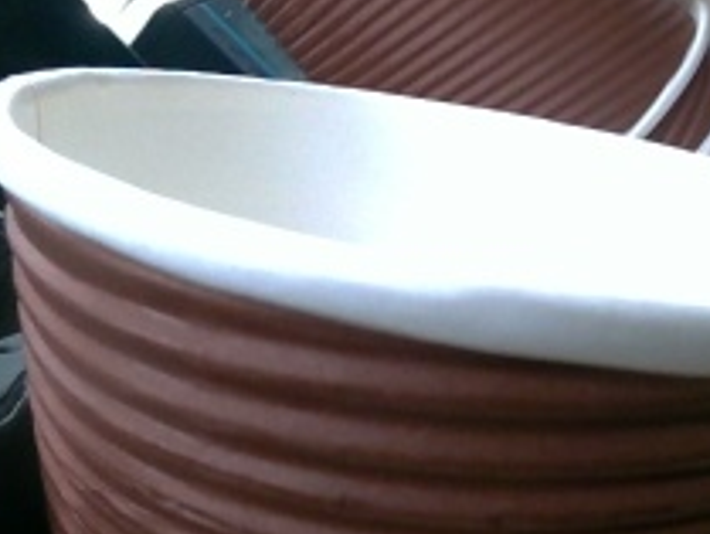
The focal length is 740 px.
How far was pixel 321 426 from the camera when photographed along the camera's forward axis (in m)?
0.046

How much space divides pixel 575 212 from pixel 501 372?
8.5 centimetres

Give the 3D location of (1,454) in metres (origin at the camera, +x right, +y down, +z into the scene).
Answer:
(-0.035, 0.018, 0.070)

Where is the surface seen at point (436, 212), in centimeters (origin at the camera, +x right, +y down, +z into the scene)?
(1.5, -1.0, 13.7)

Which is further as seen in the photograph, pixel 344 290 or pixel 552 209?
pixel 552 209

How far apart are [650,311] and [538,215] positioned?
0.288 ft

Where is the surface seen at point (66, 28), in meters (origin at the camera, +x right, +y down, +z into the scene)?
(-0.539, -0.442, 1.389)

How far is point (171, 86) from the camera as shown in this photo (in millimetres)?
101

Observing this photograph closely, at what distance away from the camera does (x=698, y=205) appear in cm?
10.2

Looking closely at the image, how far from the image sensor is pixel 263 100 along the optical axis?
120 millimetres

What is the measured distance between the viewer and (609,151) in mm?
117

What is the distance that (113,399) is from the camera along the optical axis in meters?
0.051

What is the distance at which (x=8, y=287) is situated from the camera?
1335mm

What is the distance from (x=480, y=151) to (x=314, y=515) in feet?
0.308

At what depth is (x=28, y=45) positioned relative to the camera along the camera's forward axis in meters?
1.408

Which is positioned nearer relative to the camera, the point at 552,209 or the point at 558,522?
the point at 558,522

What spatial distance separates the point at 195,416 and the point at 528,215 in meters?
0.093

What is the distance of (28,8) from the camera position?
138.6 centimetres

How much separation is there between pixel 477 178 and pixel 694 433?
3.52 inches

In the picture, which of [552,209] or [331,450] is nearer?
[331,450]
